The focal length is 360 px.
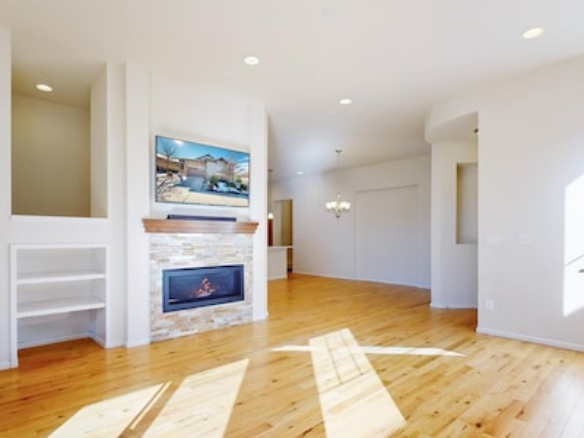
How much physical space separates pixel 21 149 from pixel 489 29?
5856 millimetres

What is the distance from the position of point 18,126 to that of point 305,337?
484 centimetres

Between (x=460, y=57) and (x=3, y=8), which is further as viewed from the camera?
(x=460, y=57)

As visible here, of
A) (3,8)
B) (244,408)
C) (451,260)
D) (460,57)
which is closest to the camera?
(244,408)

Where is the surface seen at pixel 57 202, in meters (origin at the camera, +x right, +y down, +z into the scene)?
(-3.39, -0.23, 5.28)

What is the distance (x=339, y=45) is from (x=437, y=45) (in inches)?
37.9

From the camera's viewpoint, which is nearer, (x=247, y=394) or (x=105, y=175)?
(x=247, y=394)

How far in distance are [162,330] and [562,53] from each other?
5.23 meters

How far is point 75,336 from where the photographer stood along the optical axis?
14.0 feet

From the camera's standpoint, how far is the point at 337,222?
33.4 feet

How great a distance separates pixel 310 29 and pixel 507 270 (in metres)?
3.46

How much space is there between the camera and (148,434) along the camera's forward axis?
7.09 ft

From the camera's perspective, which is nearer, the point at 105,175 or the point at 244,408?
the point at 244,408

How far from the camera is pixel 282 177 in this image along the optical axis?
38.5 ft

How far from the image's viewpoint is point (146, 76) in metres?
4.21

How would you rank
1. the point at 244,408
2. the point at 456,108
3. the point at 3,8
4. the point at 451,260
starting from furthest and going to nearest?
the point at 451,260, the point at 456,108, the point at 3,8, the point at 244,408

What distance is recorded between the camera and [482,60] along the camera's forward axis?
12.9ft

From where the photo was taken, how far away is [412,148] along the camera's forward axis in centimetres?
782

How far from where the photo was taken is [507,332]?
4206 millimetres

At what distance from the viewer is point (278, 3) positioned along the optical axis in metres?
3.00

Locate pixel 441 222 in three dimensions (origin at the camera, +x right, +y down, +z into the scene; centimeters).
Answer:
(256, 7, 620)

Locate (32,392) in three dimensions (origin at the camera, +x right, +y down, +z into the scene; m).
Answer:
(-2.02, 1.36, 2.78)

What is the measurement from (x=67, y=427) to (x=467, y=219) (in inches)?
257
